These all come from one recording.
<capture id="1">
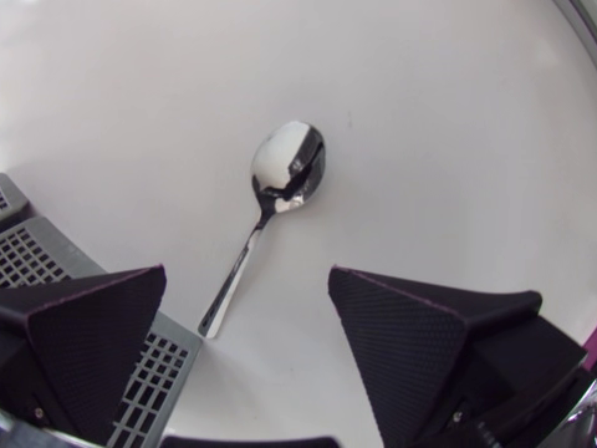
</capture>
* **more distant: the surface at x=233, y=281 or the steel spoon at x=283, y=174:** the surface at x=233, y=281
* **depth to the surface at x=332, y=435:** 21.5 cm
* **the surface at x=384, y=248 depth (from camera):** 13.4 cm
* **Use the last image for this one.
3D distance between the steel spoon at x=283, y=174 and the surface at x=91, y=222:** 12.3 cm
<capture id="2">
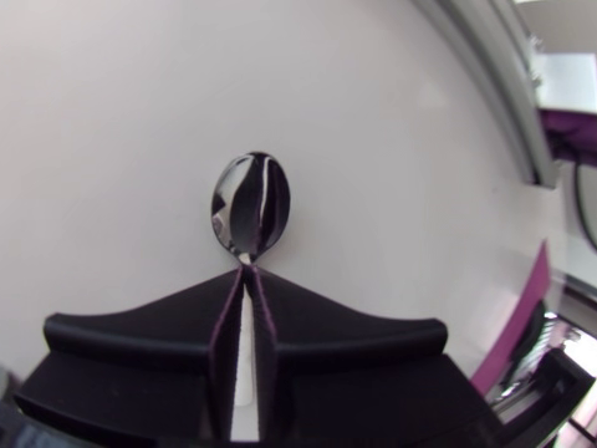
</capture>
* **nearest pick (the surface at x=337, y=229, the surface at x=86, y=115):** the surface at x=86, y=115
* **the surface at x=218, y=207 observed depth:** 9.8 cm
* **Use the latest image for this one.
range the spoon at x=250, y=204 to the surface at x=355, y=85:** 7.1 cm
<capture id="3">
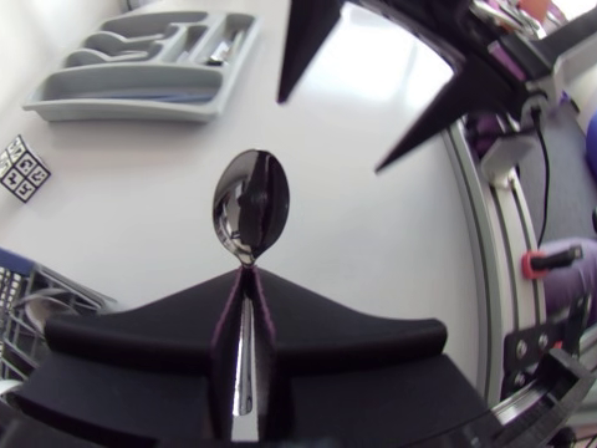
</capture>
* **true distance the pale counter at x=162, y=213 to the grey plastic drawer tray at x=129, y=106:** 14.4 cm
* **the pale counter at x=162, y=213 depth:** 26.1 cm
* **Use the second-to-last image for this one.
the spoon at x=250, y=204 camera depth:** 9.8 cm
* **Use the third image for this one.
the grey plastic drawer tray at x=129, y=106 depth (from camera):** 27.0 cm
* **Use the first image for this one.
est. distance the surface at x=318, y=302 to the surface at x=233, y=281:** 4.7 cm
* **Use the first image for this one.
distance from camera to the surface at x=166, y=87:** 10.7 cm
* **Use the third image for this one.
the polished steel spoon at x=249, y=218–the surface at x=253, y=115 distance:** 26.2 cm
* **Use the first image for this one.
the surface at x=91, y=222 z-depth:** 13.6 cm
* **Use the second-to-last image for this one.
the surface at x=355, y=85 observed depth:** 11.3 cm
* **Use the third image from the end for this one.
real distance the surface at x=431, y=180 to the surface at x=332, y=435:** 24.1 cm
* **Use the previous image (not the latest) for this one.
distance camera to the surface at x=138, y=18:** 7.0 cm
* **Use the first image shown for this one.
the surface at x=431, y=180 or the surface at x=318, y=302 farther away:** the surface at x=318, y=302
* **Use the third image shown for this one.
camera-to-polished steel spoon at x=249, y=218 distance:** 10.2 cm
